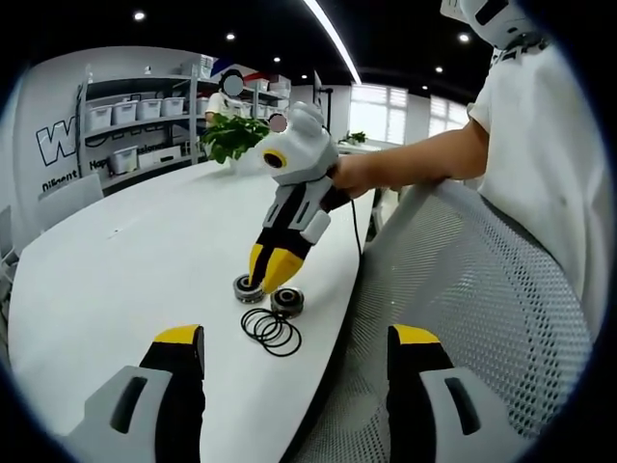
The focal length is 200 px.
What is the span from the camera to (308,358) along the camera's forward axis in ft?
0.62

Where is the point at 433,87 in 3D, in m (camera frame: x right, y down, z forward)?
(3.398, -3.893, 3.497)

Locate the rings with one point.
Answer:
(272, 331)

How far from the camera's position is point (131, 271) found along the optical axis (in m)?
0.27

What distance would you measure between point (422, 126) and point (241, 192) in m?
5.95

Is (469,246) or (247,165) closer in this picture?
(469,246)

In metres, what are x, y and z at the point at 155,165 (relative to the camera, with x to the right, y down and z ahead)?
(-1.679, -0.780, 1.750)

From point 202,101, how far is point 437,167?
2.88 meters

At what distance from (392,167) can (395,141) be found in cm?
589.3

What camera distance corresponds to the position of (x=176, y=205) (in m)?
0.54

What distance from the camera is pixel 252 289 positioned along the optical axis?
0.819 ft

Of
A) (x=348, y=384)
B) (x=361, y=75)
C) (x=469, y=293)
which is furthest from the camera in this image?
(x=361, y=75)

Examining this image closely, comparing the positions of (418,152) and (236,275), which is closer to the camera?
(418,152)

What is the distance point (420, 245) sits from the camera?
8.97 inches

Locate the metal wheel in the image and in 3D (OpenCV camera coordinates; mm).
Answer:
(287, 302), at (-21, 82, 237)

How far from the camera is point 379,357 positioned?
6.54 inches

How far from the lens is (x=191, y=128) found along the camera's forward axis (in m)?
1.98

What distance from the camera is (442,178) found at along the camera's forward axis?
10.07 inches

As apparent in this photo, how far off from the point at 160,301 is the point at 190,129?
2.54 metres
